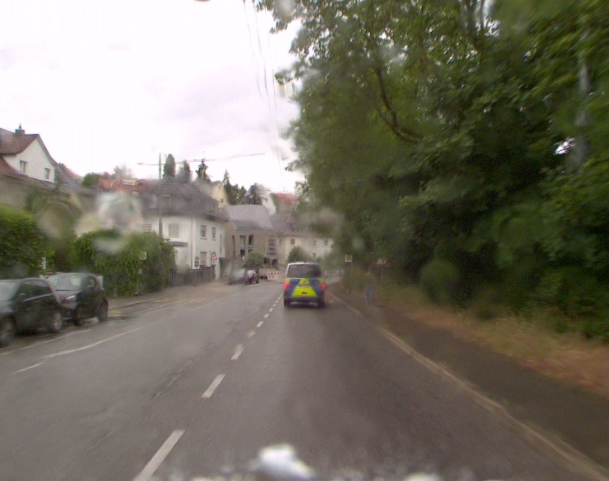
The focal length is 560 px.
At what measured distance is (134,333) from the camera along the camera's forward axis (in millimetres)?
13887

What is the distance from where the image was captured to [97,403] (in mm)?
6429

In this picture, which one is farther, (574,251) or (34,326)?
(34,326)

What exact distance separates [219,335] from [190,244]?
4775cm

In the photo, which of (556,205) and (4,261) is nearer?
(556,205)

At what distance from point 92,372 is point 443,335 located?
729cm

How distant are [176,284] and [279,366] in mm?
37388

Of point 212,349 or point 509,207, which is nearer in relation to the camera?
point 212,349

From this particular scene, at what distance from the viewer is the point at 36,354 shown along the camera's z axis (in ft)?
35.2

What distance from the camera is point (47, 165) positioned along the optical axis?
4319cm

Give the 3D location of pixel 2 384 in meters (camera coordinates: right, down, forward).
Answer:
(-4.19, 1.98, 7.58)

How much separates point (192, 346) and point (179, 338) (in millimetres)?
1299

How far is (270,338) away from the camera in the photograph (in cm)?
1302

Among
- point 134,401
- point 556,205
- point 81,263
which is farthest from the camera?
point 81,263

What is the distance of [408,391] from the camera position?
7.27m

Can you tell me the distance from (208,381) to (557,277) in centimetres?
709

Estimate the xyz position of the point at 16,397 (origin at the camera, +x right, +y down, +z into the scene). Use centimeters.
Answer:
(-368, 198, 696)

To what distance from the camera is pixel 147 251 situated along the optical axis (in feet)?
110

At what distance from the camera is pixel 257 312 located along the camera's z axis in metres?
21.2

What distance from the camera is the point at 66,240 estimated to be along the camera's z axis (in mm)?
35005

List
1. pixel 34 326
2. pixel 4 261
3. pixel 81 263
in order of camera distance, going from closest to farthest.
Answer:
pixel 34 326, pixel 4 261, pixel 81 263

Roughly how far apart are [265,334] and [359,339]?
242cm

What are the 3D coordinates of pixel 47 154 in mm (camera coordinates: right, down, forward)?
(-19799, -6419, 42986)
